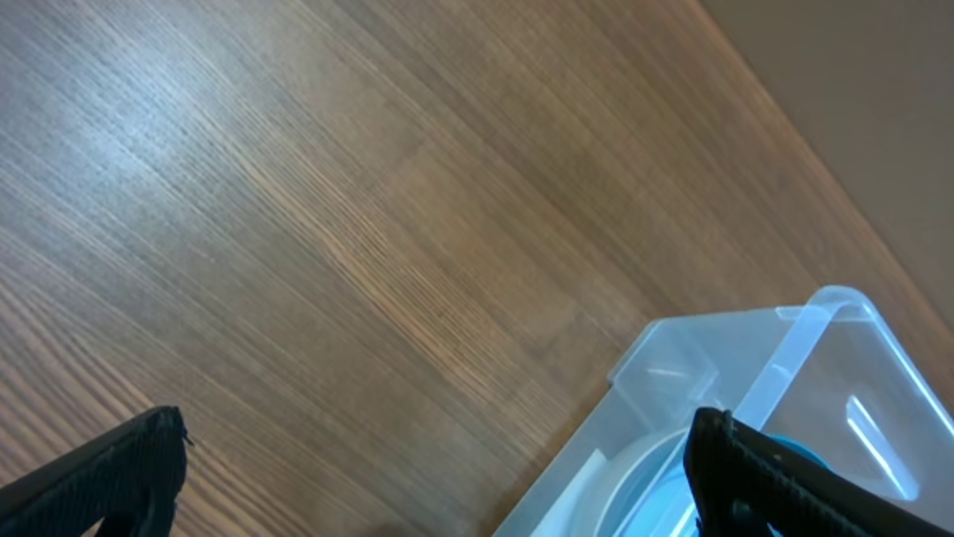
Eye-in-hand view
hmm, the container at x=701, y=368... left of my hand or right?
Right
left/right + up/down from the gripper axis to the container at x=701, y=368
Right: 16.1 cm and down: 13.4 cm
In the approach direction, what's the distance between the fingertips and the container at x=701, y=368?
~18.4 cm
